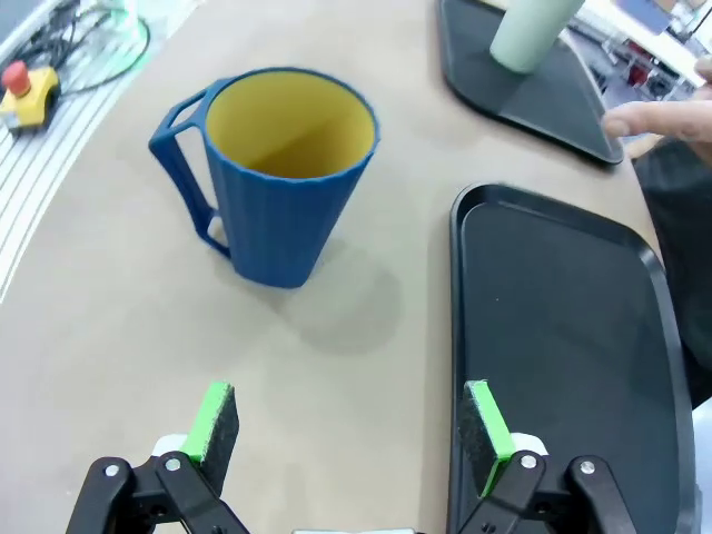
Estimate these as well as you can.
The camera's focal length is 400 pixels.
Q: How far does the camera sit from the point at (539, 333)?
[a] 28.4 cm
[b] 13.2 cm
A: [a]
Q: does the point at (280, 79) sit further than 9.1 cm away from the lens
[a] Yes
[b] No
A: [a]
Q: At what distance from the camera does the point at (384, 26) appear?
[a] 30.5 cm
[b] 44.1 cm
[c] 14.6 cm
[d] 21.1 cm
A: [b]
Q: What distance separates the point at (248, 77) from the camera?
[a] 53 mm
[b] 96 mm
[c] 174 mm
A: [c]
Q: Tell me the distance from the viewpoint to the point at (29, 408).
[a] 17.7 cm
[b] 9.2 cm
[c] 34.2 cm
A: [a]
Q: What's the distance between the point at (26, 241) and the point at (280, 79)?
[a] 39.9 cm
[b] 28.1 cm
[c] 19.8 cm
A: [a]
